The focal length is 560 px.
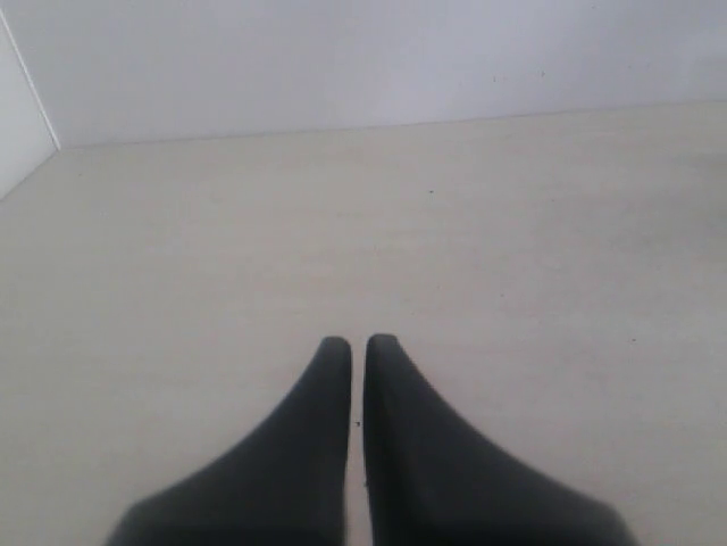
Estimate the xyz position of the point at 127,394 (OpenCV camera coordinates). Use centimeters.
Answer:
(-14.8, 9.2, 35.6)

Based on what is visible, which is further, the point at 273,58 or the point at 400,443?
the point at 273,58

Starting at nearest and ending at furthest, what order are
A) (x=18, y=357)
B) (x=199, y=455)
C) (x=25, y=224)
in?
(x=199, y=455) → (x=18, y=357) → (x=25, y=224)

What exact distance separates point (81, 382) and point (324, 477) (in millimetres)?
360

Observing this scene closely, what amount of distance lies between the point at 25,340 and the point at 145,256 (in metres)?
0.11

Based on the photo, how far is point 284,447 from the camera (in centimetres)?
7.2

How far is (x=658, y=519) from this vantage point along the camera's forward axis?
0.26 meters

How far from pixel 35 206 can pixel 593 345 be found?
0.55 metres

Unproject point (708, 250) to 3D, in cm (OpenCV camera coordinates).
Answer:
(25.7, 0.2, 41.8)

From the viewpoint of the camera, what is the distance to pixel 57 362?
38.9 centimetres

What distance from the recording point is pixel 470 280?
1.367 feet

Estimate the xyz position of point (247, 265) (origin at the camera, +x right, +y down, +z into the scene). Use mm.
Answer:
(-95, 15, 463)

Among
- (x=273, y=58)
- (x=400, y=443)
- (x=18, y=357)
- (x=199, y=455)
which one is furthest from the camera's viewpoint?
(x=273, y=58)

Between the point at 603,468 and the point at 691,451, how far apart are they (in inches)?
1.83

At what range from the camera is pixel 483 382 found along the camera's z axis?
335mm

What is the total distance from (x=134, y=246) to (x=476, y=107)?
404mm

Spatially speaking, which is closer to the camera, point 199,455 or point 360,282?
point 199,455

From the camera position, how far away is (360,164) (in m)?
0.60

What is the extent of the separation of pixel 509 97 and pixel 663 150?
17.4 cm

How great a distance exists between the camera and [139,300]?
438 mm

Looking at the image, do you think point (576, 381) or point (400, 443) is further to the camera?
point (576, 381)

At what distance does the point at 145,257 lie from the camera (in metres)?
0.49

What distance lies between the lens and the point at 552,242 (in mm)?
446
